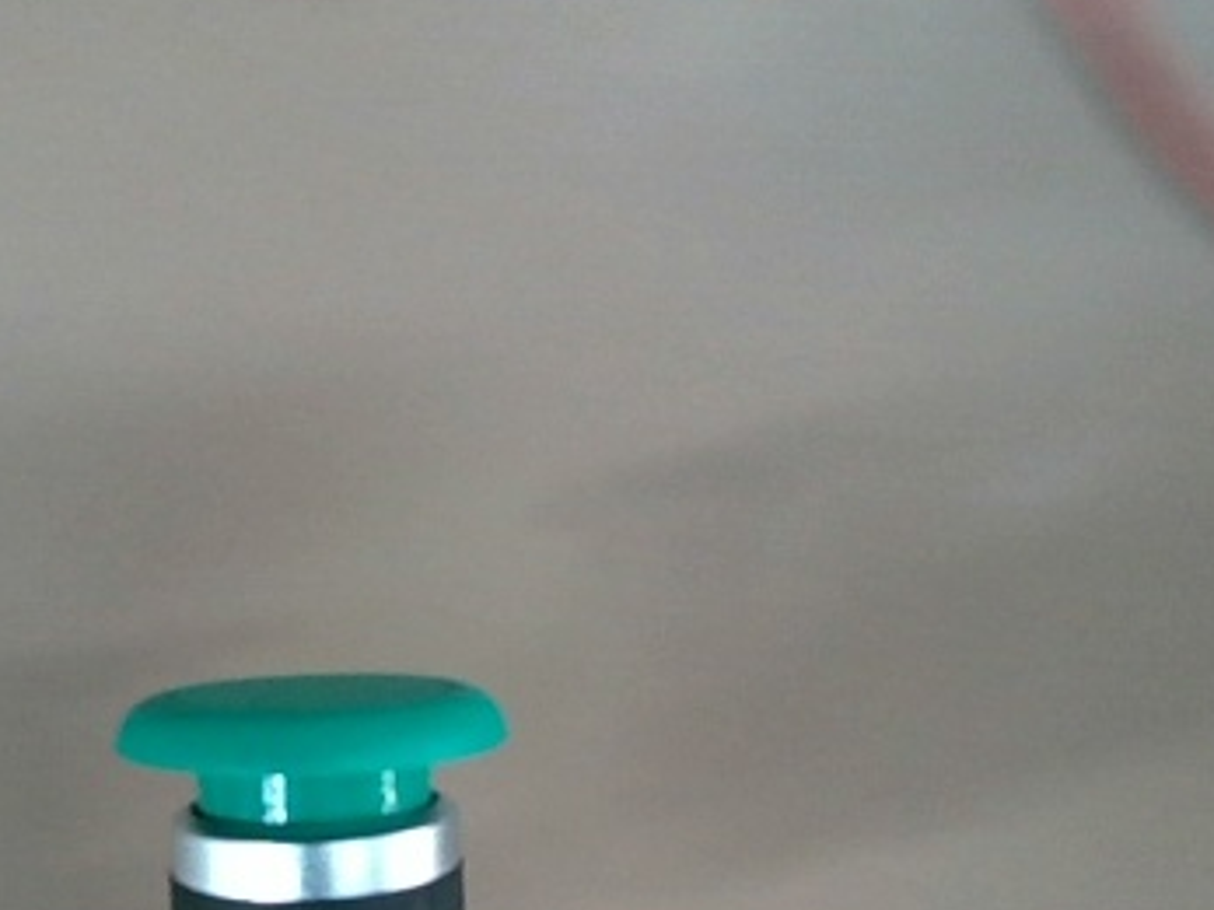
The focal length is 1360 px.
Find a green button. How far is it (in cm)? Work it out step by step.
Location: (316, 757)
Opposite edges: (142, 763), (488, 750)
Size in pixels = sqrt((488 - 142)^2 + (763 - 750)^2) = 346 px
Actual size: about 3.3 cm
Distance from the camera = focal length * actual size / size in pixels = 1360 * 3.3 / 346 = 13.0 cm
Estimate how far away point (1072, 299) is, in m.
0.226
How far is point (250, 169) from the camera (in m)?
0.216
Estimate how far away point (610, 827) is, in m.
0.255
